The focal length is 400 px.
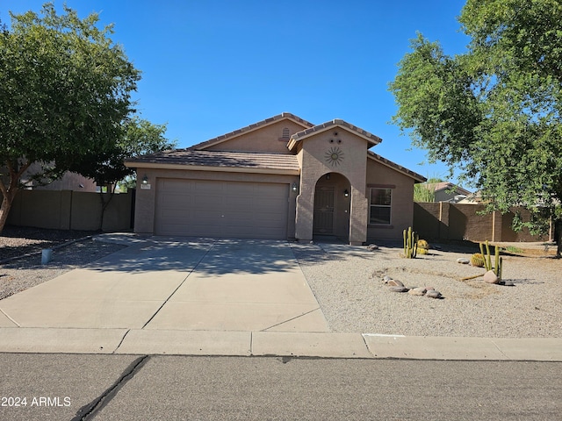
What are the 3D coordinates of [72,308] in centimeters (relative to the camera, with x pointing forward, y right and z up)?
(651, -338, -159)

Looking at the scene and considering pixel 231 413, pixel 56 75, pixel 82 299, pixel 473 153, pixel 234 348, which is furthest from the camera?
pixel 473 153

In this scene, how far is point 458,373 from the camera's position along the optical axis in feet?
15.1

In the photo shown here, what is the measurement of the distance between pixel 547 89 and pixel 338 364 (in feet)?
39.0

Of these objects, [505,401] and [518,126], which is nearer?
[505,401]

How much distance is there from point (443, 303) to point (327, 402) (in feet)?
14.3

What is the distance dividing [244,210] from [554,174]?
412 inches

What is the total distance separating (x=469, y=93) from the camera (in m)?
14.6

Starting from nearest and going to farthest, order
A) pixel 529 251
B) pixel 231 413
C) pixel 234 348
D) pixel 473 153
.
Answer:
pixel 231 413 < pixel 234 348 < pixel 473 153 < pixel 529 251

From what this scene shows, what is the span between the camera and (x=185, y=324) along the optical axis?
5926 millimetres

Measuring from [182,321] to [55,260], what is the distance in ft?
21.3

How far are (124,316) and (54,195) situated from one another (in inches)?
594

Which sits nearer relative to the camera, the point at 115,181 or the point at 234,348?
the point at 234,348

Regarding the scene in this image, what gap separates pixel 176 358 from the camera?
4.82 metres

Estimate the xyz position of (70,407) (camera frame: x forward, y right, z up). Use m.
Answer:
(3.62, -1.90, -1.78)

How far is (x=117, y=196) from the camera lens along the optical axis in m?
19.4

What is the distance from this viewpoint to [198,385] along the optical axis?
4098 mm

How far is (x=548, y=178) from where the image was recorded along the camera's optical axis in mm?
11664

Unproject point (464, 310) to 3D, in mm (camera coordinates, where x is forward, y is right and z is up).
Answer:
(7000, 3191, -1737)

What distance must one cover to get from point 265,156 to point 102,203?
8.20 m

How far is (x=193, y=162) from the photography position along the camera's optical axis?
621 inches

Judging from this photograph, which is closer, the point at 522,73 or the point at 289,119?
the point at 522,73

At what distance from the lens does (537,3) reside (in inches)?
473
